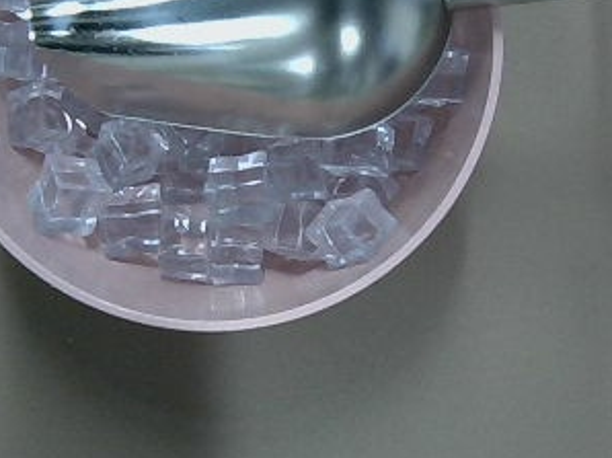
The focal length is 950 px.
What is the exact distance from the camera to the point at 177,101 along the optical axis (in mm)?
340

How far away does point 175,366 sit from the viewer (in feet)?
1.355

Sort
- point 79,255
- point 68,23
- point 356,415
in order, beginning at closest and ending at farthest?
1. point 68,23
2. point 79,255
3. point 356,415

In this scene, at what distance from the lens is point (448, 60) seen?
0.350 meters

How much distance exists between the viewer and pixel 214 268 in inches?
14.59

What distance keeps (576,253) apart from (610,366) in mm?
51

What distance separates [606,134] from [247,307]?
0.184m

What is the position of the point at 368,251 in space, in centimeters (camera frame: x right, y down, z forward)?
(2.3, 0.8, 34.8)

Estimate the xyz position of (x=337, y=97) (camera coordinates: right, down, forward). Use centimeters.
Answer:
(1.1, -4.5, 32.3)

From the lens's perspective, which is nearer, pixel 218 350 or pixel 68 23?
pixel 68 23

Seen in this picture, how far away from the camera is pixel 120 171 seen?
359 mm

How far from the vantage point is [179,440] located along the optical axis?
411mm

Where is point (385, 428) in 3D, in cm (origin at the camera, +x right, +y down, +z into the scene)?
(3.4, 8.6, 41.0)

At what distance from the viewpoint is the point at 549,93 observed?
420 millimetres

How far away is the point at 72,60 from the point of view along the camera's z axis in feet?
1.116

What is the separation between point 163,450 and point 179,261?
0.092m

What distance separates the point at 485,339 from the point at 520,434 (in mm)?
43

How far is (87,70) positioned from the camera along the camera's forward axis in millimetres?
342

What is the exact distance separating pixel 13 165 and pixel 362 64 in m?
0.141

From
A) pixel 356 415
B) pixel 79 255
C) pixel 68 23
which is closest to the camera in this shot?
pixel 68 23
